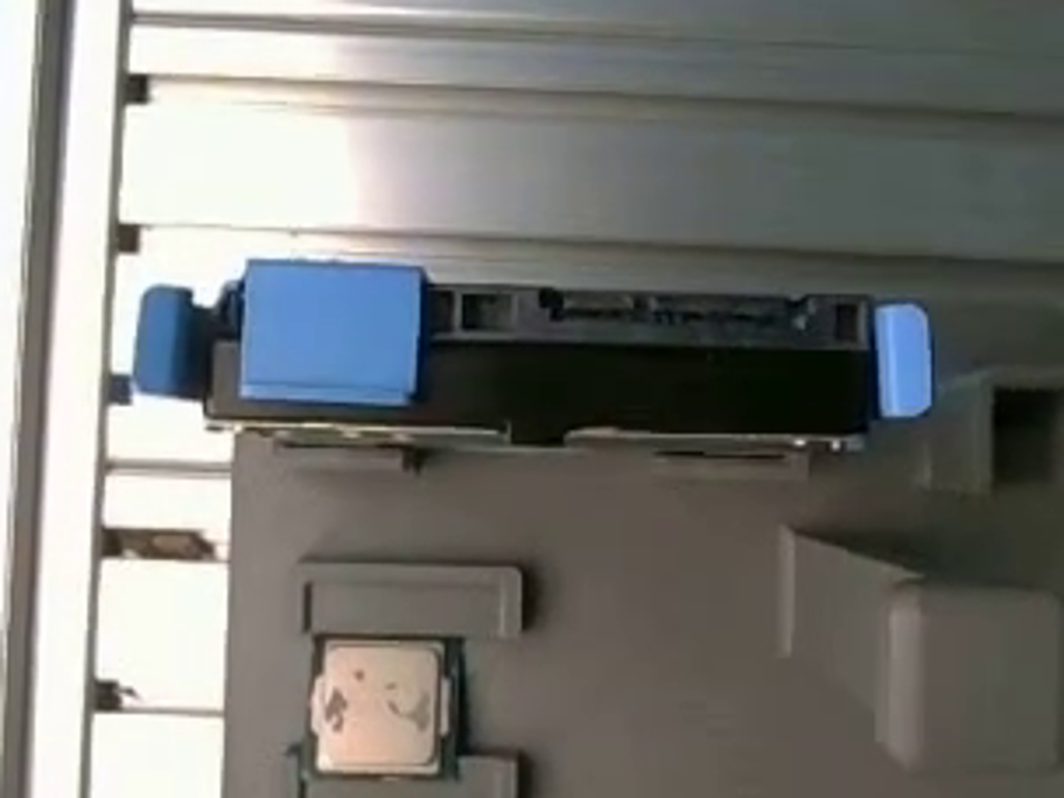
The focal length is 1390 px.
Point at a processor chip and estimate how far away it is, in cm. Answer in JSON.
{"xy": [383, 691], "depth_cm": 34.3}
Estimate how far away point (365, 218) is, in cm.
36.4
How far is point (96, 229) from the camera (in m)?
0.362
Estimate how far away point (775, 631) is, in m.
0.355
